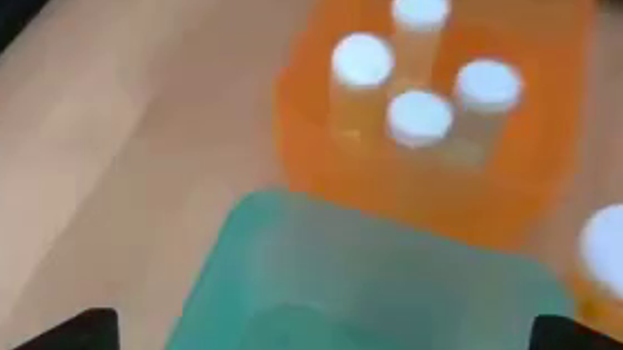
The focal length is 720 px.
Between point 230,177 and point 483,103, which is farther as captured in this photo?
point 230,177

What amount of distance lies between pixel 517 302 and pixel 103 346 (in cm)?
20.5

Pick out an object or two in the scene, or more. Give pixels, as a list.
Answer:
- orange bin (455, 63)

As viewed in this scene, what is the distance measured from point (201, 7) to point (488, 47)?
0.174m

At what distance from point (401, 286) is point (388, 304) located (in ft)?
0.050

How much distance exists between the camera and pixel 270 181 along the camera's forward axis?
36.6cm

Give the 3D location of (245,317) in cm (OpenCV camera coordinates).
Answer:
(-2.9, 6.2, 30.8)

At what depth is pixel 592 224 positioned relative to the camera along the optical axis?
27.4cm

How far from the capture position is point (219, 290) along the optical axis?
10.69 inches

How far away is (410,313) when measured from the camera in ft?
0.998

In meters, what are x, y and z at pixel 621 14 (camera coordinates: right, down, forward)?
(0.191, -0.098, 0.467)

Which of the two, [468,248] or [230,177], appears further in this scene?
[230,177]

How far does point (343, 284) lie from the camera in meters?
0.304

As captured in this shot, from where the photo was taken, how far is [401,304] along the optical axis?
11.94 inches

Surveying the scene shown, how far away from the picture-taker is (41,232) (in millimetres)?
338

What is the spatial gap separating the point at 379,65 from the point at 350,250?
8.8 cm

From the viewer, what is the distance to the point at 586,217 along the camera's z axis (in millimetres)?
364

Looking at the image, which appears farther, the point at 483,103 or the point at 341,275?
the point at 483,103
